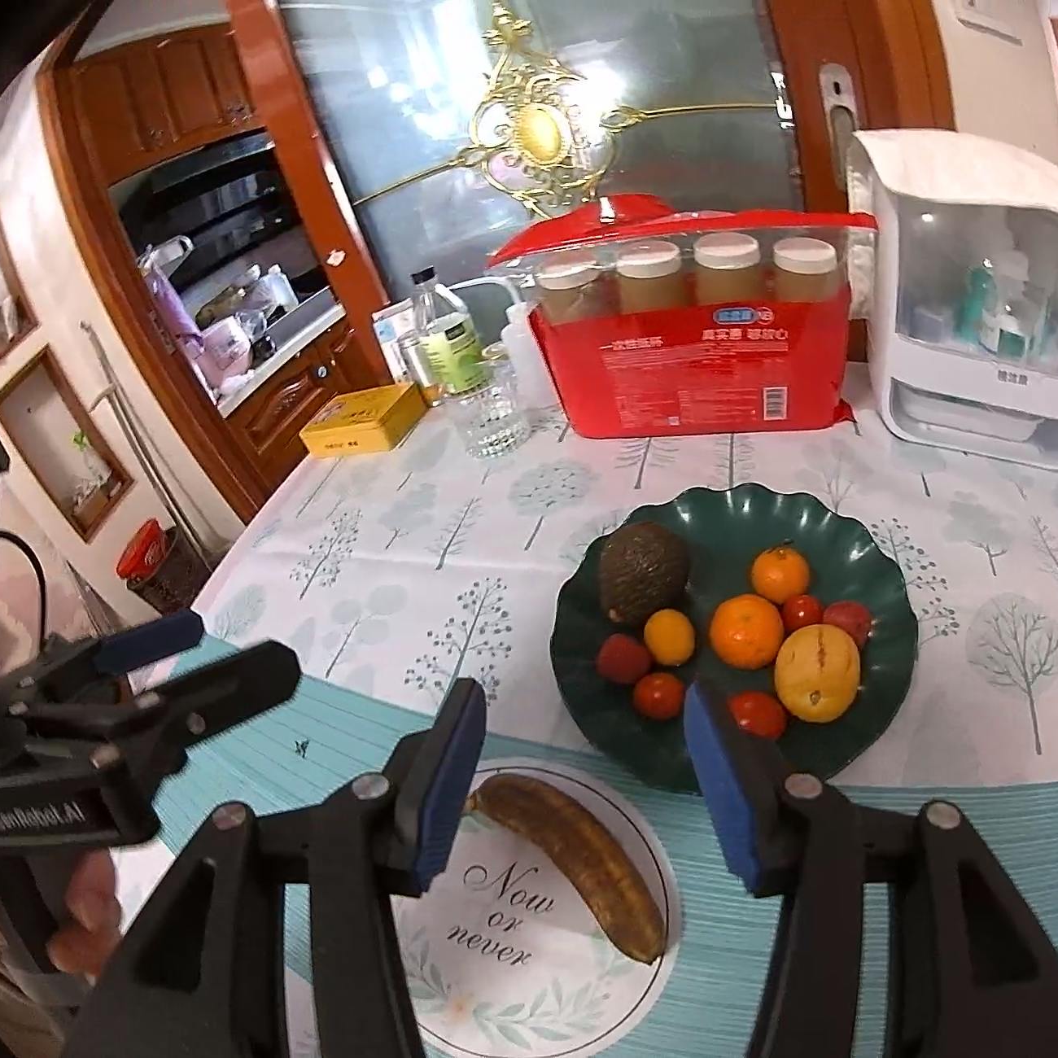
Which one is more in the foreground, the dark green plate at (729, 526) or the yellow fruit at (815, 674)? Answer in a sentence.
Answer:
It looks like the yellow fruit is nearer.
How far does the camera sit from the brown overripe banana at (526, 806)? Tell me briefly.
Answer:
Maybe 248 millimeters.
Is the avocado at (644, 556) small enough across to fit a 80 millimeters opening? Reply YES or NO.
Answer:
YES
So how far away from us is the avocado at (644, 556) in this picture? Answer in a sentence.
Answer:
That's 316 millimeters.
